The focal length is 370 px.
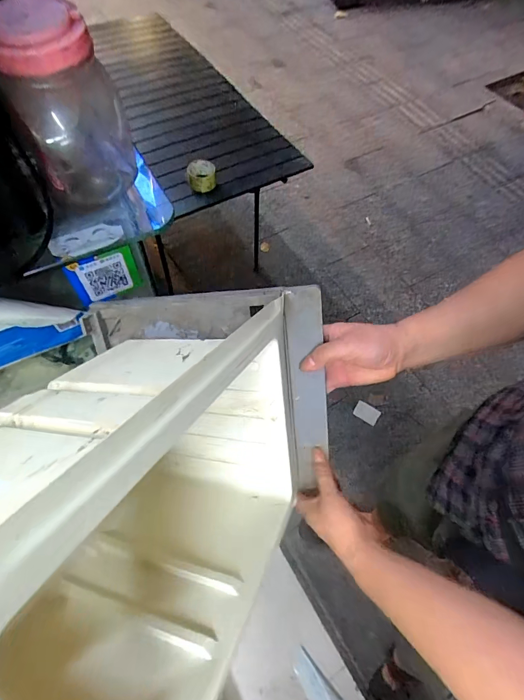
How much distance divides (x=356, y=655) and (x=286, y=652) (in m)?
0.246

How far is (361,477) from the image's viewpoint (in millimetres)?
1401

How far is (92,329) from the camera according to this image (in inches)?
18.29

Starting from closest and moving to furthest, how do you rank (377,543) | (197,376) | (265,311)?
1. (197,376)
2. (265,311)
3. (377,543)

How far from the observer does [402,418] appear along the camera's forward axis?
142.0 cm

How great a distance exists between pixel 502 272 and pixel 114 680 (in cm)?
57.0

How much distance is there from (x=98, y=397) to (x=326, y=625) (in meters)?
1.160

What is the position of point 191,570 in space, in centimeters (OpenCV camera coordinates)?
(-7.6, 23.6, 39.2)

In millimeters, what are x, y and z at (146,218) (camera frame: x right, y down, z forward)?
(-165, -186, 533)

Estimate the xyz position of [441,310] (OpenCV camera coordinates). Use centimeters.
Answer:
(21.7, -4.8, 45.1)

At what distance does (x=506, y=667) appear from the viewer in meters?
0.290

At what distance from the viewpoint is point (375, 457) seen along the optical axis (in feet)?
4.649

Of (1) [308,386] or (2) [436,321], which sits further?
(1) [308,386]

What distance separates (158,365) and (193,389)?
4.80 inches

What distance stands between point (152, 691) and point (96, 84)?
0.636 meters

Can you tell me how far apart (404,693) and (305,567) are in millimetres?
402

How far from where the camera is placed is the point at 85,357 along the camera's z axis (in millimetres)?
748

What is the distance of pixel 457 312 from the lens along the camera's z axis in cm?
44.2

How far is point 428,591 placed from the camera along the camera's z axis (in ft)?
1.229

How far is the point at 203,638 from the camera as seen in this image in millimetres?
328

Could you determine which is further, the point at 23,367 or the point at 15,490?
the point at 23,367

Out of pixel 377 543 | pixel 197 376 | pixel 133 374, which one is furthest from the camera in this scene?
pixel 377 543

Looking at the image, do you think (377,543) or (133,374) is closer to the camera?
(133,374)
